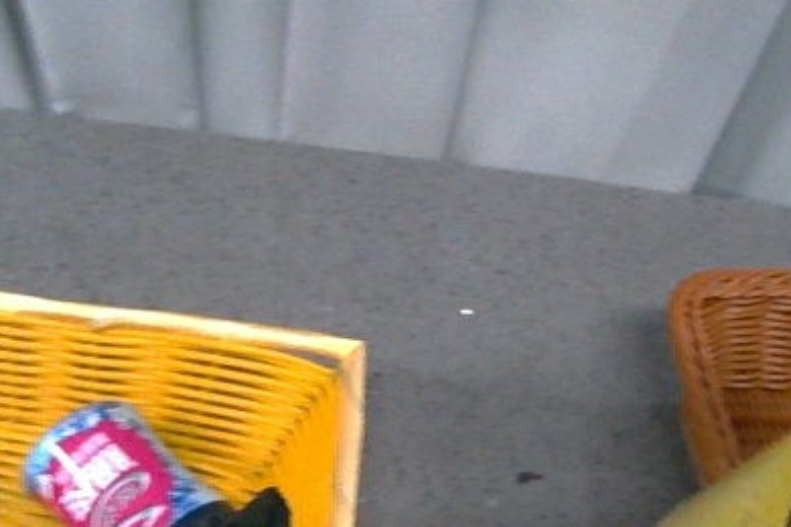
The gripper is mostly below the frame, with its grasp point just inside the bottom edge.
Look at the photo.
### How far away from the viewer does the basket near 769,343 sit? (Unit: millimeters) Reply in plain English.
Maybe 421 millimeters.

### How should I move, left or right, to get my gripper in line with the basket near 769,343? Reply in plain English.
Hmm, right.

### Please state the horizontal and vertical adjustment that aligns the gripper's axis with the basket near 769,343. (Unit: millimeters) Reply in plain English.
It's 154 millimeters right and 131 millimeters down.

